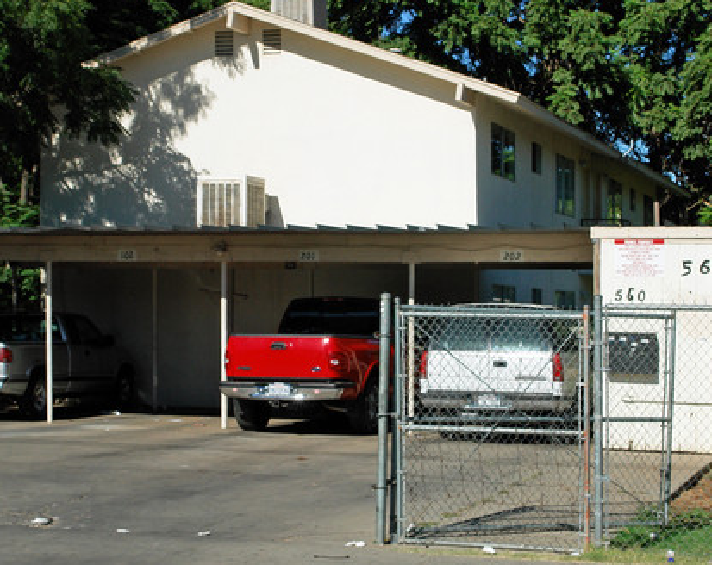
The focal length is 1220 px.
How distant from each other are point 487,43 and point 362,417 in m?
17.4

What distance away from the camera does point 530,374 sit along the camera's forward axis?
1565 centimetres

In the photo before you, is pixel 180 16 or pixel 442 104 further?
pixel 180 16

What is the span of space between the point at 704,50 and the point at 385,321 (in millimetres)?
25767

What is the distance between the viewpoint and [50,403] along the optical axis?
20.2 meters

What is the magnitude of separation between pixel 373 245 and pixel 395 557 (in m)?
10.1

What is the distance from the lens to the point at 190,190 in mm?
24096

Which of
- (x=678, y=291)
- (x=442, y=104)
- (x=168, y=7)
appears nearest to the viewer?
(x=678, y=291)

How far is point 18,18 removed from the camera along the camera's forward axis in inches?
820

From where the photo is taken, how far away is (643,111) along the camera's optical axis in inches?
1322

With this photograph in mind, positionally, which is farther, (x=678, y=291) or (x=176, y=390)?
(x=176, y=390)

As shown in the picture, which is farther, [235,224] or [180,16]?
[180,16]

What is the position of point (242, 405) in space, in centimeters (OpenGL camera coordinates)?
(-175, -190, -1888)

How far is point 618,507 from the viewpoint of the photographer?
11.3 metres

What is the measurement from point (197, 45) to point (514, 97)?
662 centimetres

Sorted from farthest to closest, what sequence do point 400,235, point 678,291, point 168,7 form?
point 168,7 > point 400,235 > point 678,291

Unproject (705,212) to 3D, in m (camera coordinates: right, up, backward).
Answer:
(9.74, 1.94, -33.88)

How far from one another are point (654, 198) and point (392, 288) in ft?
57.9

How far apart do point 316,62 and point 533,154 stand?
543 centimetres

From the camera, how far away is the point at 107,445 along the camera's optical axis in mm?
17102

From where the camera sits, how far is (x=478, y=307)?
15.8m

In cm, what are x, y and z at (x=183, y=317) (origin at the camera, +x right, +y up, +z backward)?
(-337, -69, -2399)

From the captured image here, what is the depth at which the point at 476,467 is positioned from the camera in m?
14.1
